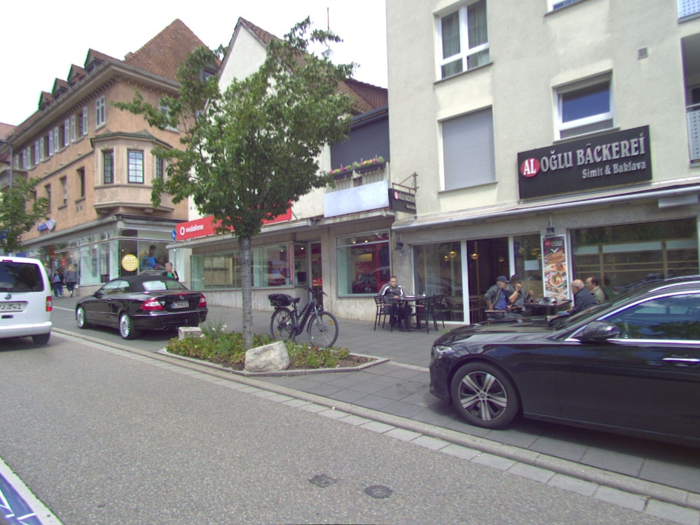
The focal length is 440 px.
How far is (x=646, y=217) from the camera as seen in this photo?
8.34 m

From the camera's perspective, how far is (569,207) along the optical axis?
8973 mm

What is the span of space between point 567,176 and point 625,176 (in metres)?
1.02

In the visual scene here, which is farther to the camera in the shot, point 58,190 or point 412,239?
point 58,190

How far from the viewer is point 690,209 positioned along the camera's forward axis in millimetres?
7919

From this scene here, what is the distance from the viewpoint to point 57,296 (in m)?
8.29

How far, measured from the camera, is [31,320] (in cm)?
784

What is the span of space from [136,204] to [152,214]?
1.04m

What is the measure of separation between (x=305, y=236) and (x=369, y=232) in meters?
2.58

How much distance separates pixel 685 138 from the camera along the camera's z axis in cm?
800

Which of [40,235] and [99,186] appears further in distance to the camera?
[40,235]

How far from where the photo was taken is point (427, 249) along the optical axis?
12.3 meters

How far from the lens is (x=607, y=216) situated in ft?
28.8

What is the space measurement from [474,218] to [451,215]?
75 cm

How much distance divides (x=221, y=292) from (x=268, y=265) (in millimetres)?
2526

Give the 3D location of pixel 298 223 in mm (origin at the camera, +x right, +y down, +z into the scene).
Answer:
(-1523, -1124, 12789)

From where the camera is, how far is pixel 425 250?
12.2 metres

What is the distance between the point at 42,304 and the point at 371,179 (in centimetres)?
837

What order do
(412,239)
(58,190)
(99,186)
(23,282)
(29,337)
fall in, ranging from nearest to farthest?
(29,337)
(23,282)
(412,239)
(99,186)
(58,190)

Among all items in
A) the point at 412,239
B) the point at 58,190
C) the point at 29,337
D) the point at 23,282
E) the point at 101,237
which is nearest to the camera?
the point at 29,337

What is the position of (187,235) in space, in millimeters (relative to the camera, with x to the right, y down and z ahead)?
(-6378, -1048, 16966)

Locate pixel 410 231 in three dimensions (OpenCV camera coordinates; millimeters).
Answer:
(1563, -795, 11453)

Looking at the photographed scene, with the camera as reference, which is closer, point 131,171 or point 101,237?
point 131,171
